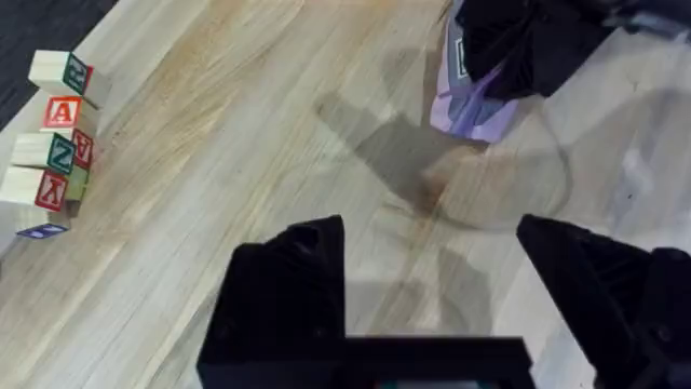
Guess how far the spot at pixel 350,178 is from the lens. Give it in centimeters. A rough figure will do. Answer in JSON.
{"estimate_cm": 38}
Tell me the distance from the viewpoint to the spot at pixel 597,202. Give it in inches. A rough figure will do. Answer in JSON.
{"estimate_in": 15}
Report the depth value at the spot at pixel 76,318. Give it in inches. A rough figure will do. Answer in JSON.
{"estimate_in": 13}
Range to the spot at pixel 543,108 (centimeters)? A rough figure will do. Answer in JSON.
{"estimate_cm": 40}
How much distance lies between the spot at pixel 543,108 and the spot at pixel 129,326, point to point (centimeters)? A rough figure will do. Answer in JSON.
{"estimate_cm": 44}
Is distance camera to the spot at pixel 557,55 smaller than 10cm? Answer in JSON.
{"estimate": false}
